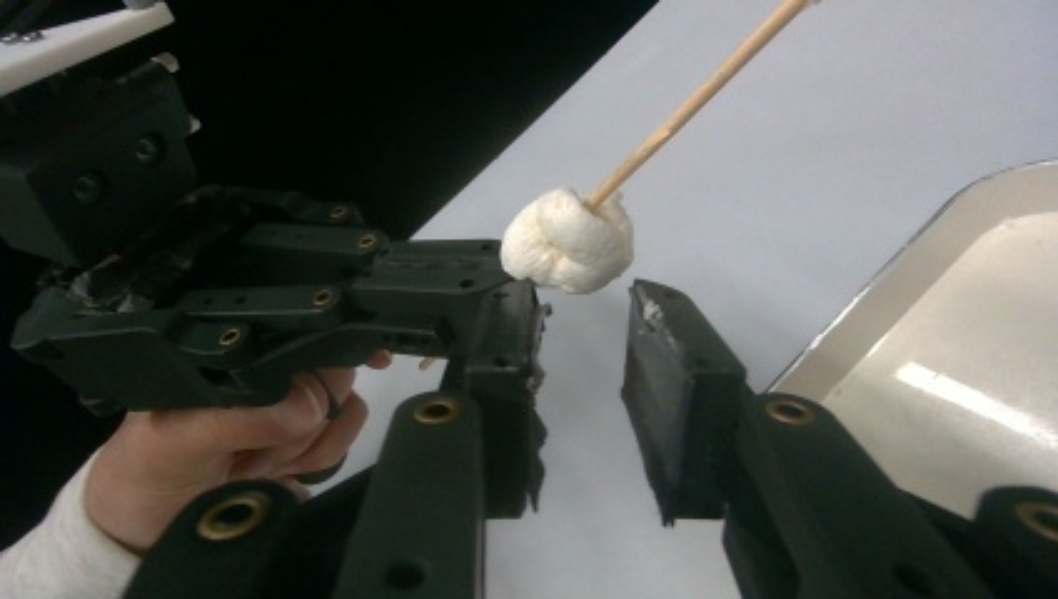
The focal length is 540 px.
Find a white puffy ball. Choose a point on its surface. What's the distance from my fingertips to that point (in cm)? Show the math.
Where the fingertips would meet: pixel (571, 330), depth ≈ 11.2 cm
White puffy ball: pixel (567, 243), depth ≈ 11.3 cm
Forward = object depth − fingertip depth = 11.3 − 11.2 = 0.1 cm
Right of the fingertips ≈ -0.1 cm
Down from the fingertips ≈ -1.8 cm
Total distance = √(forward² + right² + down²) = √(0.1² + (-0.1)² + (-1.8)²) = 1.8 cm
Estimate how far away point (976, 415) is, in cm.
16.3
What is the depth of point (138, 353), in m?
0.134
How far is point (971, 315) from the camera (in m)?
0.180
